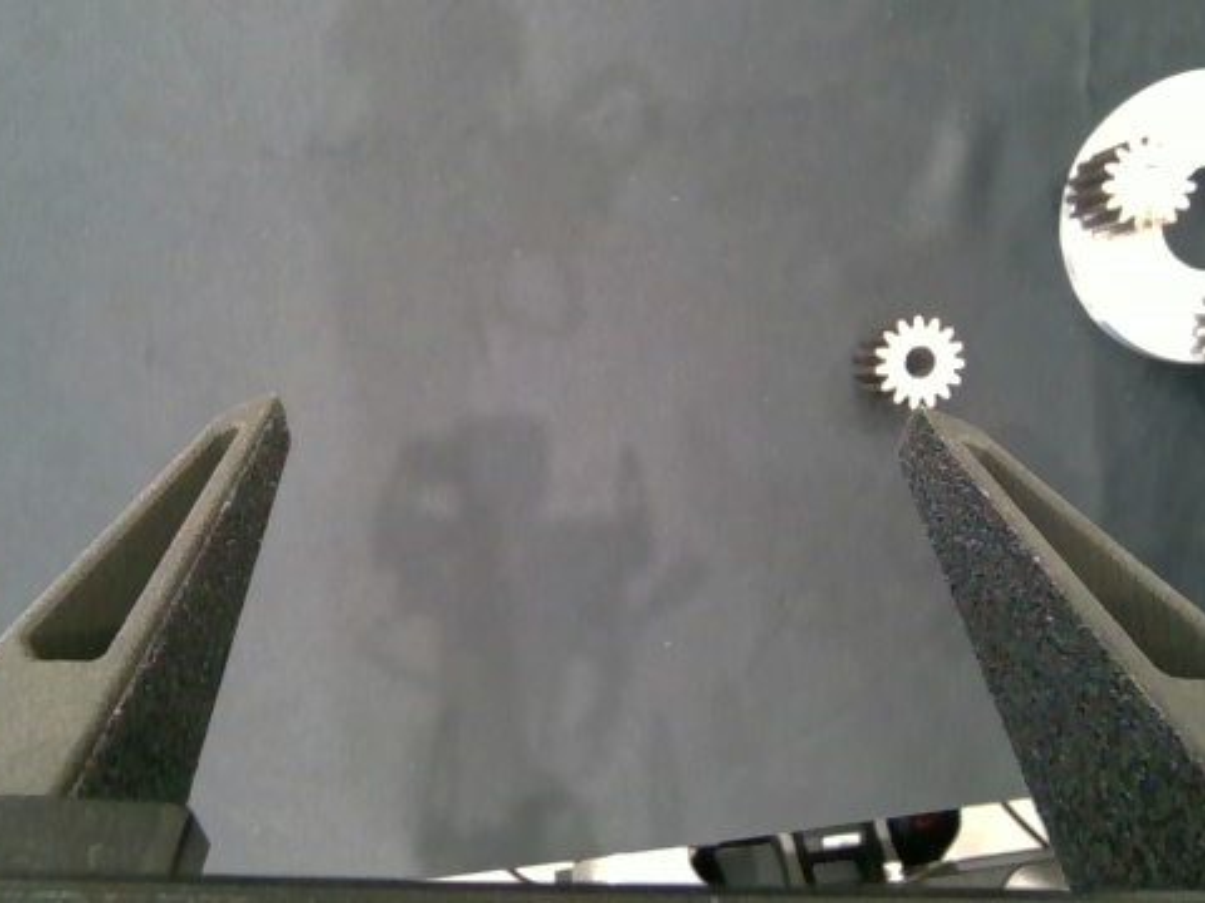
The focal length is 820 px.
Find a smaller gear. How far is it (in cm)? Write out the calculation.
Location: (910, 362)
Opposite edges: (874, 390), (955, 340)
Size in the image = √((955 - 874)² + (390 - 340)²) = 95 px
Real size ≈ 4.4 cm
Distance = focal length × real size / size in the image = 820 × 4.4 / 95 = 38.0 cm
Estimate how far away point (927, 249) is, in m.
0.40
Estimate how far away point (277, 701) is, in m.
0.40
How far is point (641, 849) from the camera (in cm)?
41.0
